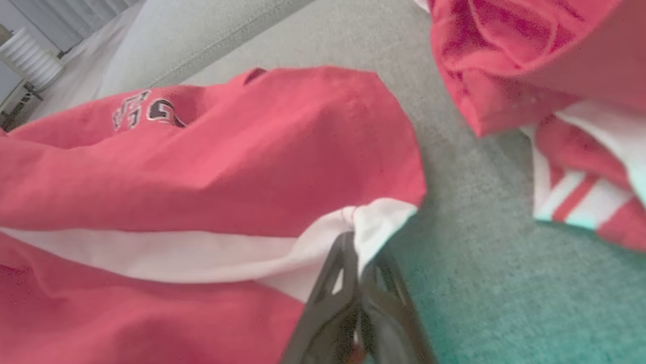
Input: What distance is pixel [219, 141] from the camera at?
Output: 125 mm
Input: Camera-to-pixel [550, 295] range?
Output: 85 mm
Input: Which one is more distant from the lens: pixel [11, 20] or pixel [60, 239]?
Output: pixel [11, 20]
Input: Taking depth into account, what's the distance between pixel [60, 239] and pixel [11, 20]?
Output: 4209 mm
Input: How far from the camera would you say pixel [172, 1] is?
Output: 619 mm
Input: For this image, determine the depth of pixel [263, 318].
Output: 106 mm
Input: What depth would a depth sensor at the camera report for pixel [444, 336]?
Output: 91 mm
